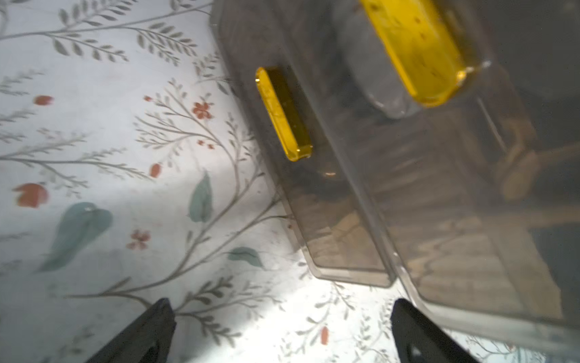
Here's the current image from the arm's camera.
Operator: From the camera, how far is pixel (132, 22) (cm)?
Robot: 14.7 cm
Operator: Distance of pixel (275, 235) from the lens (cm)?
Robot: 16.2 cm
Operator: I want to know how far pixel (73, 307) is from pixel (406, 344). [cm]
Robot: 14.2 cm
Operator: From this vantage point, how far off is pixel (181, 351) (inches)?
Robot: 4.6 in
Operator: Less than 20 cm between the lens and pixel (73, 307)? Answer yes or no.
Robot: Yes
